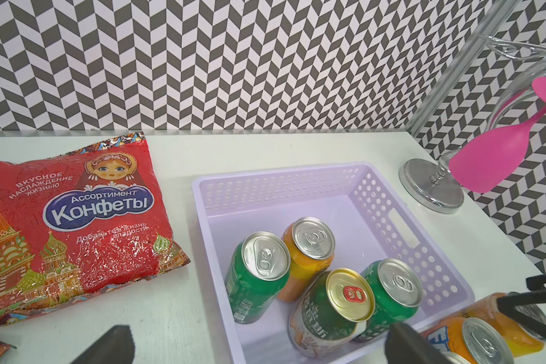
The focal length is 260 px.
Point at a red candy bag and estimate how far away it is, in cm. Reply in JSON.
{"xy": [77, 229], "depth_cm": 31.9}
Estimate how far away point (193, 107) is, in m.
0.55
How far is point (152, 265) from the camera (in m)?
0.33
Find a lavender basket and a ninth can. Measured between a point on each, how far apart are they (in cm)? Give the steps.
Lavender basket: at (243, 203), depth ≈ 45.5 cm
Ninth can: at (333, 310), depth ≈ 27.6 cm
Offset across the image ≈ 12.7 cm
Depth offset = 45.5 - 27.6 = 17.9 cm
Distance = √(offset across the image² + depth offset²) = √(12.7² + 17.9²) = 21.9 cm
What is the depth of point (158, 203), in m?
0.38
